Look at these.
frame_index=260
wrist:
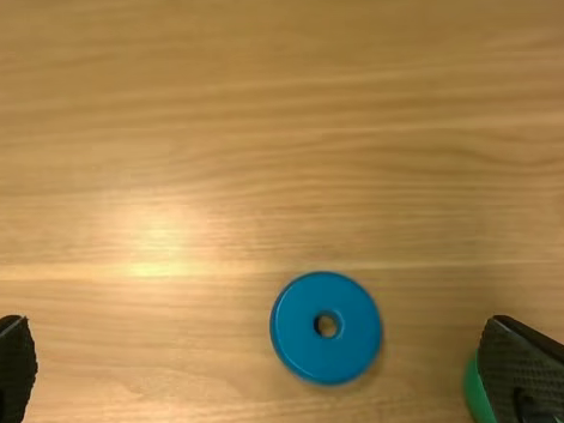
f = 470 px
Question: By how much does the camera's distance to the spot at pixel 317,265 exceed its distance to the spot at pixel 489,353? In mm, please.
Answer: 238 millimeters.

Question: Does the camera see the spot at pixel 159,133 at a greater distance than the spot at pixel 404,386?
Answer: Yep.

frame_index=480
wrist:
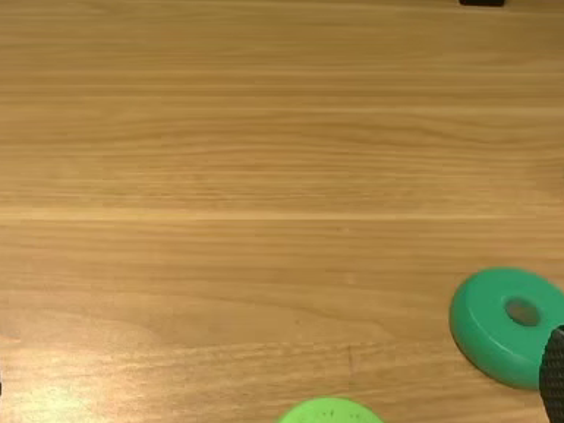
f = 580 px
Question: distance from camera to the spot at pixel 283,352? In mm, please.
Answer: 256 millimeters.

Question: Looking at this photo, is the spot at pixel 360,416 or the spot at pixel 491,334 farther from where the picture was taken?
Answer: The spot at pixel 491,334.

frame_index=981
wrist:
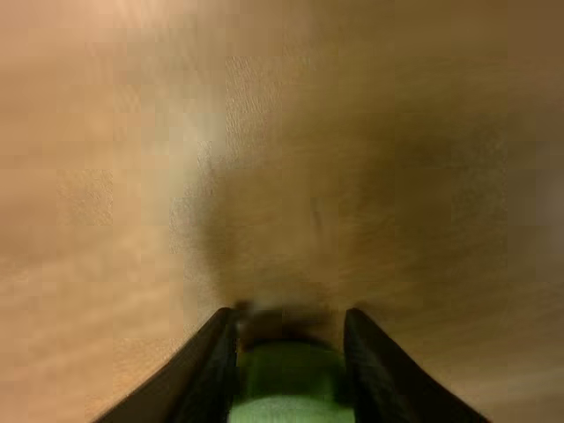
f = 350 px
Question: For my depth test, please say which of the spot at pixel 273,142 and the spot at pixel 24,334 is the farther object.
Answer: The spot at pixel 24,334.

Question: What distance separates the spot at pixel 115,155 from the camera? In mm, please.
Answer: 82 millimeters.

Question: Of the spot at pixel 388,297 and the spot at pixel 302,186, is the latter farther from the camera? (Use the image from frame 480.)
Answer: Yep.

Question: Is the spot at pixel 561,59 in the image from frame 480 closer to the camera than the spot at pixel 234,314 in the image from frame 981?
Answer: Nope.

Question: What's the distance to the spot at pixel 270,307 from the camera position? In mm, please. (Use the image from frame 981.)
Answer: 98 millimeters.

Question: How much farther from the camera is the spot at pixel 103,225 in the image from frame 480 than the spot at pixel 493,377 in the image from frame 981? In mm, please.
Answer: 194 millimeters.

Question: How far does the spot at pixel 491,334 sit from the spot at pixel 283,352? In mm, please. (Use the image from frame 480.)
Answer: 89 millimeters.

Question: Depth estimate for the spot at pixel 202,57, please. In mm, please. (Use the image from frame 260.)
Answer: 389 millimeters.

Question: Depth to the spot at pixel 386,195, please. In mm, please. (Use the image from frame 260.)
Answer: 340 millimeters.

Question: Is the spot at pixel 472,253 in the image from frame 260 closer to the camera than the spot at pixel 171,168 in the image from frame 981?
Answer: Nope.

